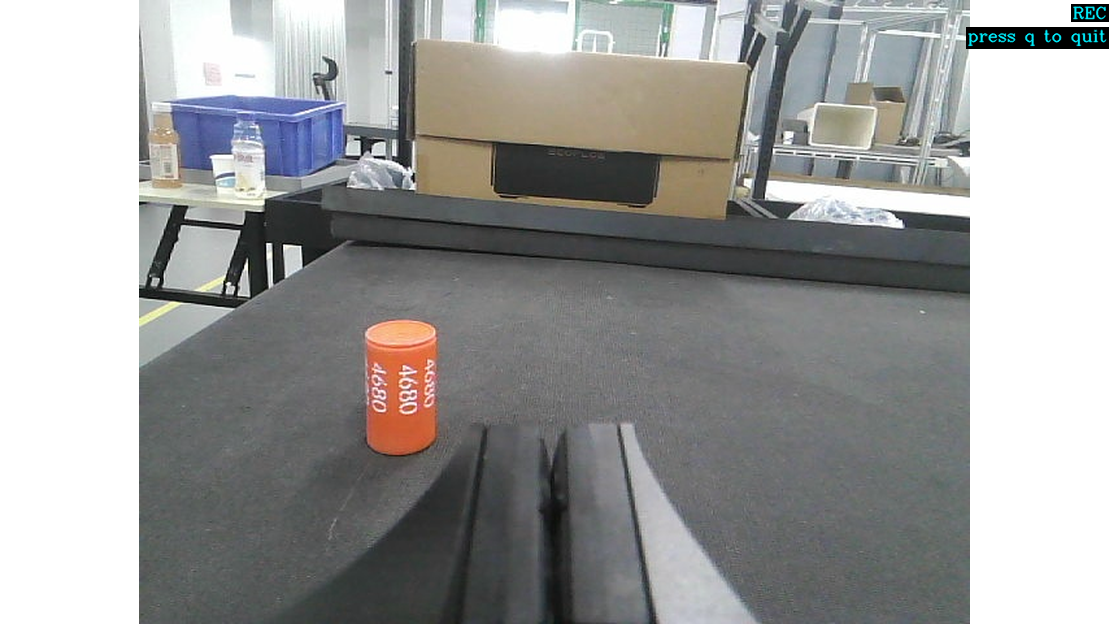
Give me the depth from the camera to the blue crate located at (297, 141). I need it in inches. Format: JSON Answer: {"result_in": 60.3}
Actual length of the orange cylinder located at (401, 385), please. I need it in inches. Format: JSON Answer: {"result_in": 3.4}
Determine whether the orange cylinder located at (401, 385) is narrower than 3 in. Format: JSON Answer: {"result": true}
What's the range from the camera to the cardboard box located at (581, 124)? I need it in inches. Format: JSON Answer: {"result_in": 35.7}
